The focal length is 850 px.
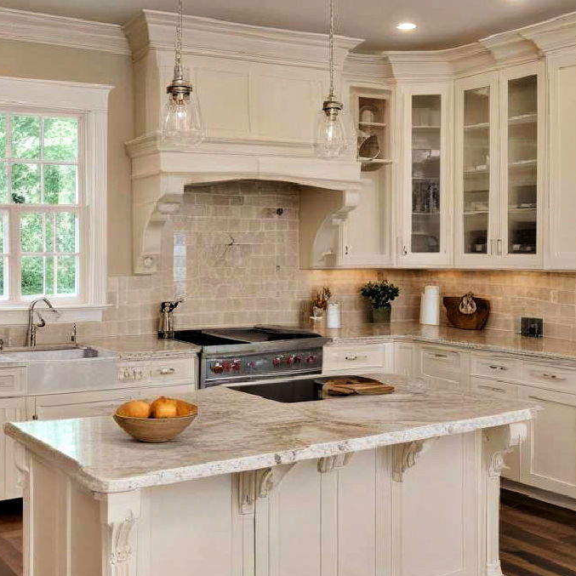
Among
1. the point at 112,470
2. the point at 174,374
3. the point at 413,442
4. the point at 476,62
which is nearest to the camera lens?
the point at 112,470

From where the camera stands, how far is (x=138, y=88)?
18.2ft

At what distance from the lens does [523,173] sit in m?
5.76

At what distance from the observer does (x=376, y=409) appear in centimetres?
329

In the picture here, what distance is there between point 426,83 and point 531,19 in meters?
0.97

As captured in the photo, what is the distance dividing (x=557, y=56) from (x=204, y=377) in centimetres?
295

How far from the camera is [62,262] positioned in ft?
18.1

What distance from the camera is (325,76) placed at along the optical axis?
5.83 metres

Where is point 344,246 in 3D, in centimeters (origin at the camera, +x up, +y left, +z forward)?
(30, -41, 626)

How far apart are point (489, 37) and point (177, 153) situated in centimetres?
224

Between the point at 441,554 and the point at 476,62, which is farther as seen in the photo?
the point at 476,62

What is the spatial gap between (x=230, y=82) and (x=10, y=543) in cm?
307

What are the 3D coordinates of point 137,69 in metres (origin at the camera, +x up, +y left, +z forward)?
(1.42, 0.98, 5.55)

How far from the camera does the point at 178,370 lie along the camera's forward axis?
16.9 ft

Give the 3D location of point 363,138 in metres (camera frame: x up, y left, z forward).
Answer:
(1.09, -0.55, 6.29)

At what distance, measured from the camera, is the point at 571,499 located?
5039 mm

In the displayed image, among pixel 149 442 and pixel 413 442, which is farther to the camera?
pixel 413 442

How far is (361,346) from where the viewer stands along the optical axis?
599 centimetres

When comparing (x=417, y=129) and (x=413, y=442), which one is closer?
(x=413, y=442)

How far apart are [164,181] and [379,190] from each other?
189 centimetres

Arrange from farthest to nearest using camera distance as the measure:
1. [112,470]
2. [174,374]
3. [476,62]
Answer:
[476,62] → [174,374] → [112,470]

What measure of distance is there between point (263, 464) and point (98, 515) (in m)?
0.54

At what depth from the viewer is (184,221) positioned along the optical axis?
586 centimetres
